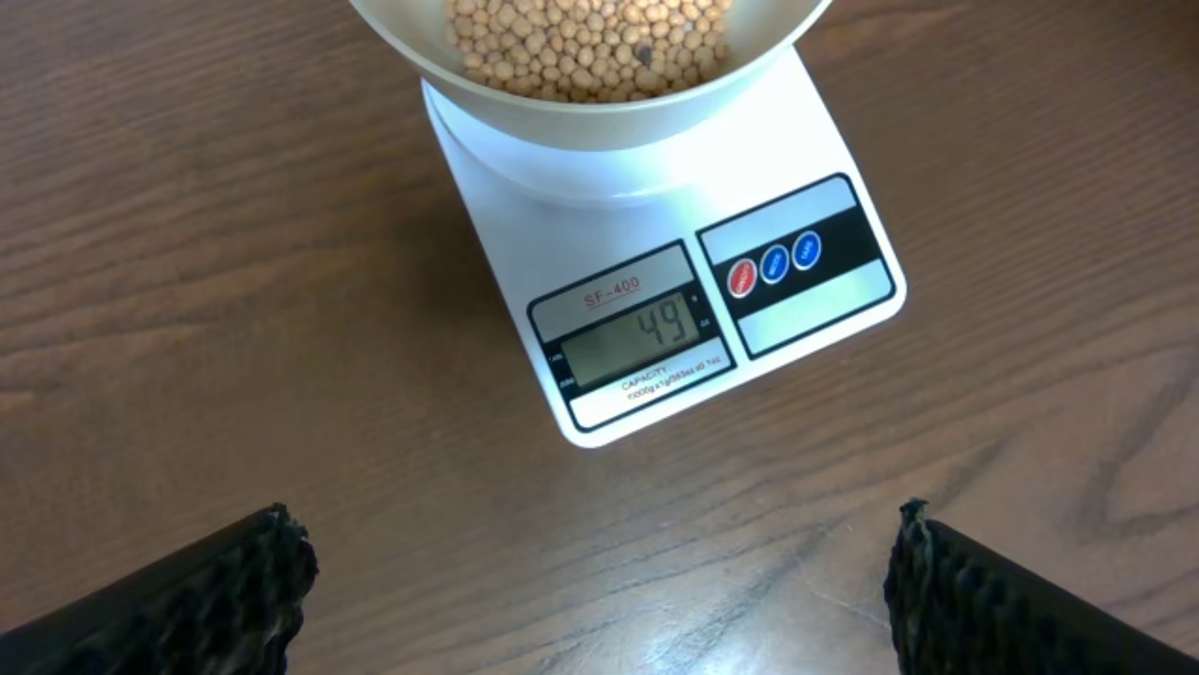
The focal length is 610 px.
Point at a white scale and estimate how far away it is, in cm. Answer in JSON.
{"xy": [694, 255], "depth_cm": 24.3}
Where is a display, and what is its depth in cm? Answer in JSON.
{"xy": [647, 330], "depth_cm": 24.1}
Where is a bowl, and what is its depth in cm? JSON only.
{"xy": [613, 132], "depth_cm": 18.2}
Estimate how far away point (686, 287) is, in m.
0.243
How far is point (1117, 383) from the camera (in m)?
0.257
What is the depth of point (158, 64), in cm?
27.2
